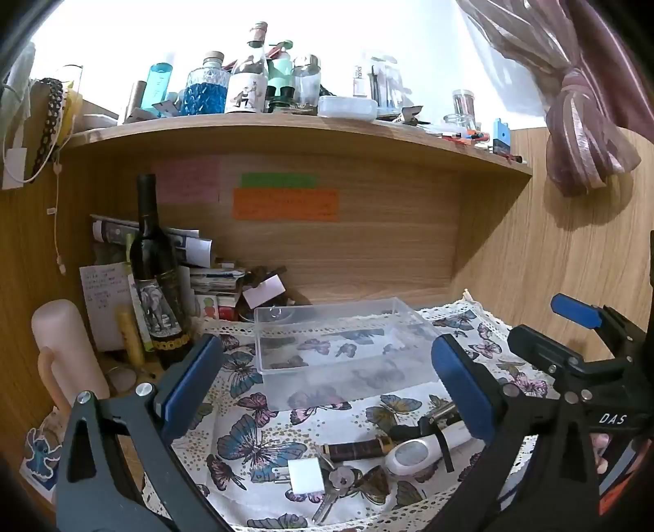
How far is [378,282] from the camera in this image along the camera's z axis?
1.860 feet

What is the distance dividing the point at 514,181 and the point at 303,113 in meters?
0.424

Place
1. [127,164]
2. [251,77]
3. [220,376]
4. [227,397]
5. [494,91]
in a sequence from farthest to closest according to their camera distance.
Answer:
1. [494,91]
2. [127,164]
3. [220,376]
4. [227,397]
5. [251,77]

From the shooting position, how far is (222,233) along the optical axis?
0.458 meters

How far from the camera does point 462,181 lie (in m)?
0.537

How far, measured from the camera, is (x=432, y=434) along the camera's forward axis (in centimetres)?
21.0

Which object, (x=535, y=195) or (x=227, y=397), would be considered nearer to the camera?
(x=227, y=397)

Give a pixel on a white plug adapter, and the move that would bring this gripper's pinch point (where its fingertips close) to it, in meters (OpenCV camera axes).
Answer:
(305, 475), offset (-0.018, 0.148, 0.029)

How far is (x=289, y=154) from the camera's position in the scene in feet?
1.446

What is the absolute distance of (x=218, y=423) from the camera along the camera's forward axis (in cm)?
23.4

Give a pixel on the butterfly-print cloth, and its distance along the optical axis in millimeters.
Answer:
(254, 434), 229 millimeters

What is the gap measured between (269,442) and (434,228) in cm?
54.5

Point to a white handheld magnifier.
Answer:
(413, 454)

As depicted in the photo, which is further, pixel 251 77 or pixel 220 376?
pixel 220 376

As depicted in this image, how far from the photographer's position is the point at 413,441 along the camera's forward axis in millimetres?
197

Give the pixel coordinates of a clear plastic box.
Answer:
[343,344]

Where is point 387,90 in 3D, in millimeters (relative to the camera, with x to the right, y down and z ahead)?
(122, -351, 408)

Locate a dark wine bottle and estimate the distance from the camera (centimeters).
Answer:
[157, 278], 27.1 centimeters

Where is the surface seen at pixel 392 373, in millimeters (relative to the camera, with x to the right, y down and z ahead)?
(85, 142, 297)

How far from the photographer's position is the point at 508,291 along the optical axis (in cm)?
41.5

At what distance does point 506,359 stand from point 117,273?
0.684m

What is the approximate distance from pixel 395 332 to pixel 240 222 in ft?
1.196
